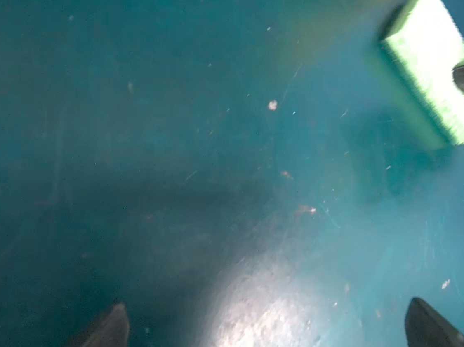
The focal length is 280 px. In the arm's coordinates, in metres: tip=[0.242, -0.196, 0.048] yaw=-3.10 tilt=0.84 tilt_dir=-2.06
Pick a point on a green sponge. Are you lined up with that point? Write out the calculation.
Green sponge: at (424, 45)
Spot straight below the gripper: (220, 282)
Gap right in the image ≈ 0.164 m
Gap up in the image ≈ 0.153 m
Image right, in the arm's axes = (cos(yaw), sin(yaw)) = (cos(-3.10), sin(-3.10)) = (-0.999, -0.042)
Image up, in the arm's axes = (-sin(yaw), cos(yaw)) = (0.042, -0.999)
Move = gap right * image right + gap up * image up = 0.164 * (-0.999, -0.042) + 0.153 * (0.042, -0.999) = (-0.157, -0.160) m
Goal = tip + move = (0.242, -0.196) + (-0.157, -0.160) = (0.085, -0.356) m
Distance to move = sqrt((-0.157)^2 + (-0.160)^2) = 0.224 m
Lined up (within 0.02 m)? 0.224 >= 0.02, so no
